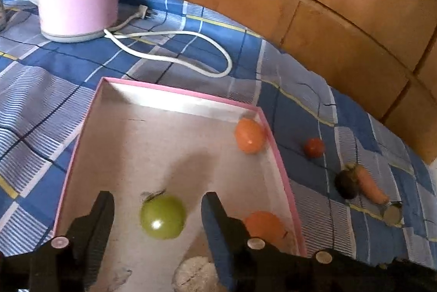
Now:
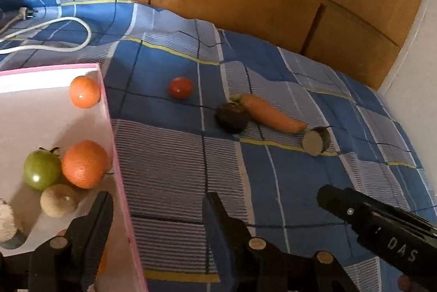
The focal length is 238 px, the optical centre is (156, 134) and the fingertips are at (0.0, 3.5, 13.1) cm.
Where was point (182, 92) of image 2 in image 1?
[316, 152]
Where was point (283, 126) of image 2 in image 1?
[375, 197]
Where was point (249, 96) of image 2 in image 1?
[360, 167]
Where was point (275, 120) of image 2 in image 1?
[372, 191]
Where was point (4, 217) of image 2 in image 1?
[207, 276]
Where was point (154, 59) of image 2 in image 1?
[288, 110]
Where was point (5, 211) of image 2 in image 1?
[209, 271]
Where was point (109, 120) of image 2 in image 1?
[284, 178]
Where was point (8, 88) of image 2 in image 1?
[158, 104]
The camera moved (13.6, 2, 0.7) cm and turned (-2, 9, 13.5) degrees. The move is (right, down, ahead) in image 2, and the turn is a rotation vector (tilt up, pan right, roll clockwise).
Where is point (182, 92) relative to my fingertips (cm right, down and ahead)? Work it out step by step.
In image 1: (316, 152)
Lens distortion: too large to triangulate
Depth by eye ≈ 28.6 cm
Right of the camera = (x − centre x) × depth / focal length = (182 − 156) × 28.6 / 238 = 3.1 cm
Down from the camera = (y − centre y) × depth / focal length = (92 − 134) × 28.6 / 238 = -5.0 cm
Offset = (right, down, depth) − fingertips = (3.1, -5.0, 28.6) − (0.0, 3.5, 13.1) = (3.1, -8.5, 15.5) cm
Would closing now pinch that exact spot? no
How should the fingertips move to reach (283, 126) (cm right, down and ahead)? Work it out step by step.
In image 1: (375, 197)
Lens distortion: too large to triangulate
Depth by eye ≈ 27.2 cm
Right of the camera ≈ 16.2 cm
Down from the camera ≈ -1.1 cm
Offset = (right, down, depth) − fingertips = (16.2, -1.1, 27.2) − (0.0, 3.5, 13.1) = (16.2, -4.6, 14.1) cm
Would closing now pinch that exact spot? no
